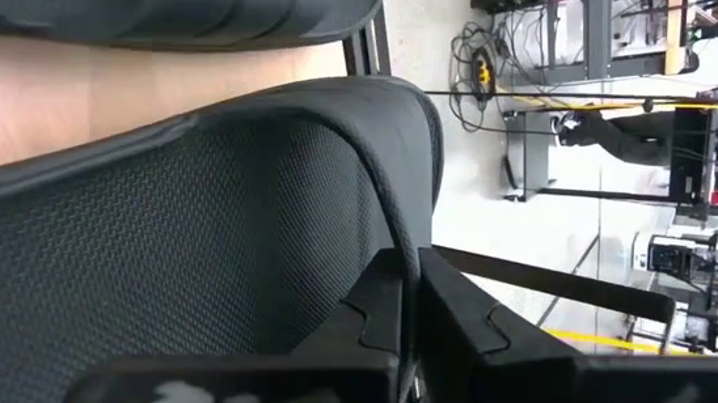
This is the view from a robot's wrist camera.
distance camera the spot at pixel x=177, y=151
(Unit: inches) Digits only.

4.4

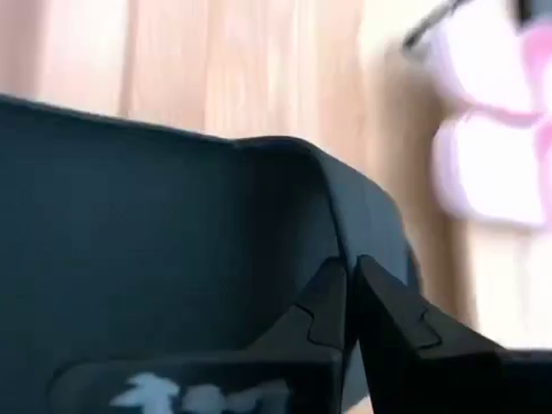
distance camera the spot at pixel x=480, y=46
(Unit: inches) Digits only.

11.4

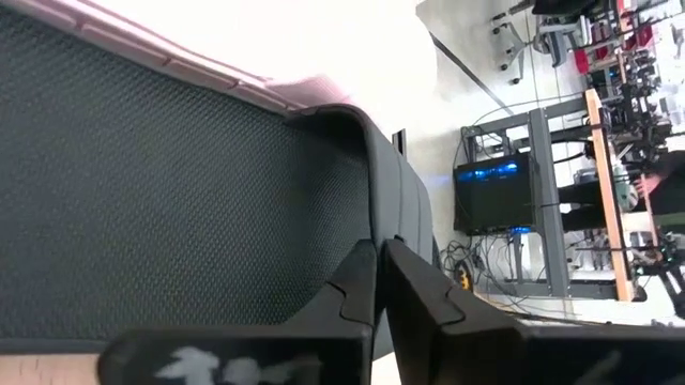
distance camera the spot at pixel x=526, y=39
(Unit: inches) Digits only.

142.5

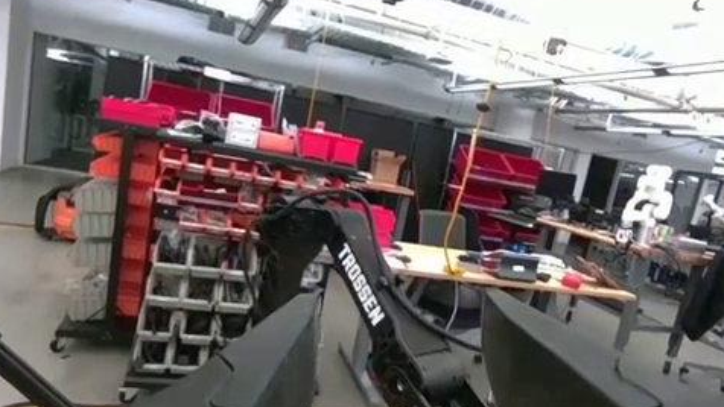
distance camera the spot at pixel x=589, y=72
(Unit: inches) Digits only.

200.3

